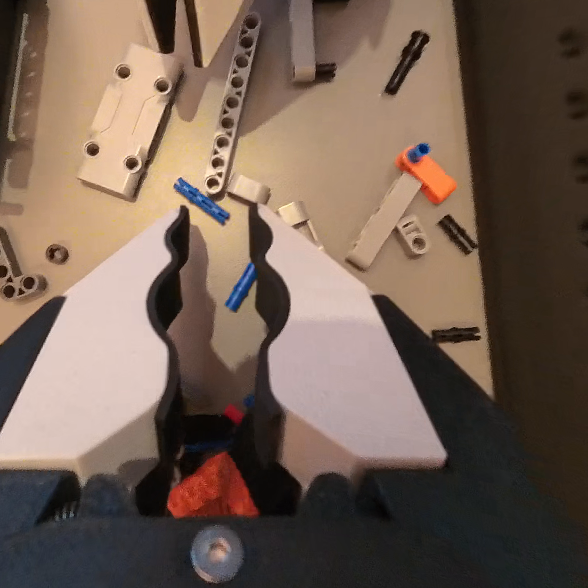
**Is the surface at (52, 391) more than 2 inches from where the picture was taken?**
yes

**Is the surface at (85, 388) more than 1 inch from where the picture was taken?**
yes

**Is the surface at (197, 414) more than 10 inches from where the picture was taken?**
no

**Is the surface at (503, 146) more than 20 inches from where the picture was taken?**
no

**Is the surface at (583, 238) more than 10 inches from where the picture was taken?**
no

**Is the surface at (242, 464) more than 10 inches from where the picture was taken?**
no

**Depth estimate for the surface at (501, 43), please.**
roughly 6 inches

